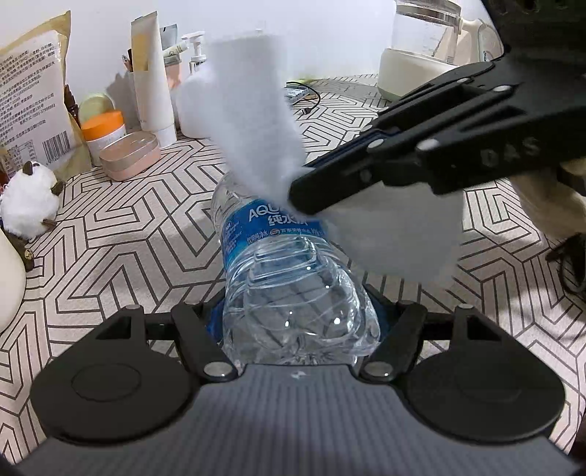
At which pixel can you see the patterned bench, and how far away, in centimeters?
(121,256), 18.9 centimeters

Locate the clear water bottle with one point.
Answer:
(282,278)

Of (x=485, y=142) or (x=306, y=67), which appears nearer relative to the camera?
(x=485, y=142)

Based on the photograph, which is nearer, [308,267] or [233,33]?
[308,267]

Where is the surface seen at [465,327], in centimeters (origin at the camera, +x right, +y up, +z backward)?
(5.4, -3.2, -7.2)

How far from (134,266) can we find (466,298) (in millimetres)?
248

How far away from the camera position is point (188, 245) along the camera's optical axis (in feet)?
0.659

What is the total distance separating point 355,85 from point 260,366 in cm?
65.1

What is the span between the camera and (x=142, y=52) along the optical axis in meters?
0.243

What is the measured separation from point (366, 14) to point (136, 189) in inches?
27.18

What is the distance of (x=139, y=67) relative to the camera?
0.258 metres

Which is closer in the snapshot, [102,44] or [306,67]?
[102,44]

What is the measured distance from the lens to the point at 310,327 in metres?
0.095

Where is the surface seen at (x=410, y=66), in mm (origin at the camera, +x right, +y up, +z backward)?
(198, 286, -391)

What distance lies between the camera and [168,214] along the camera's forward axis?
22.7 cm

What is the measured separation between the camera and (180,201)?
24.1 centimetres

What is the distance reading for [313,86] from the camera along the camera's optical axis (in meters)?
0.550

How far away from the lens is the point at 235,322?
9.8 centimetres

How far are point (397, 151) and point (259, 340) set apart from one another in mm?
83
